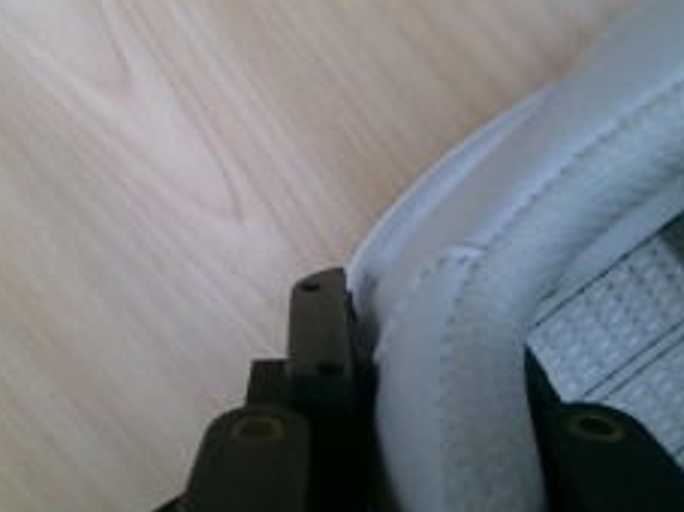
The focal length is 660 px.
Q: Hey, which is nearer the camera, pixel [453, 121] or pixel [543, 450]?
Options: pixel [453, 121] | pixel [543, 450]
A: pixel [543, 450]
